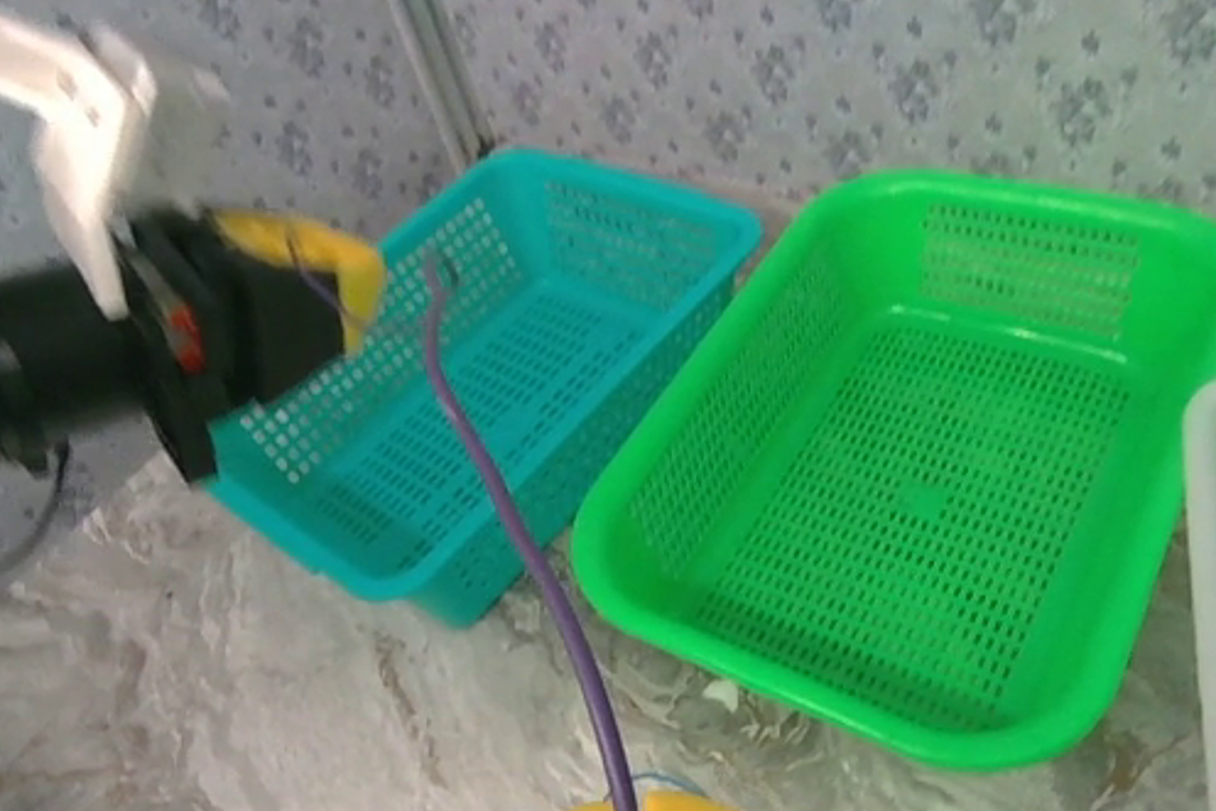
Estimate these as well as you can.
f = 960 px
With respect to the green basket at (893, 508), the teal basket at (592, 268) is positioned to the left in the frame.
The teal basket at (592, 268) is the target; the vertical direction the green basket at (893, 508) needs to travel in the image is up.
